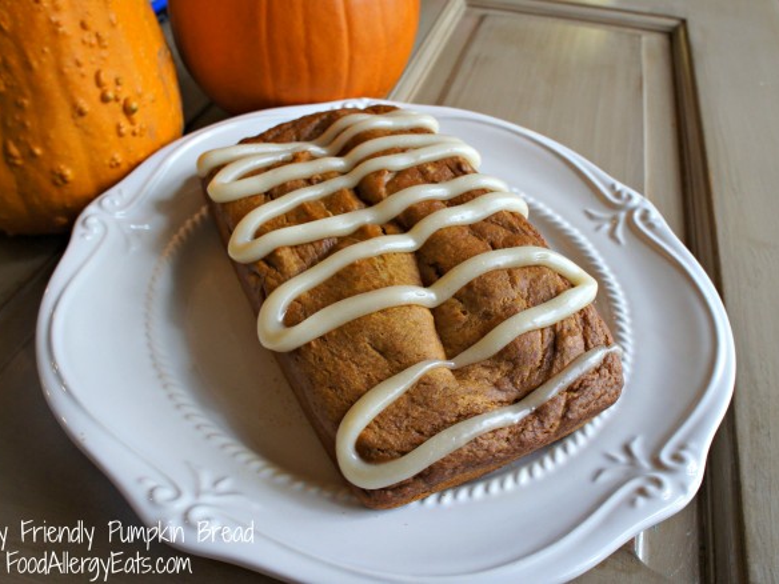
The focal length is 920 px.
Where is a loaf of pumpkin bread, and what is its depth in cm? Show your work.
Position in the image: (420, 326)
Endpoints: (244, 142), (552, 442)
Span in the image = sqrt((552 - 244)^2 + (442 - 142)^2) = 430 px
Real span: about 17.0 cm
Depth = focal length * real span / span in the image = 920 * 17.0 / 430 = 36.4 cm
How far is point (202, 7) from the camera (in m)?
0.487
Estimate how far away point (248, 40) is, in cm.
49.3
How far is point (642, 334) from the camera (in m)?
0.412
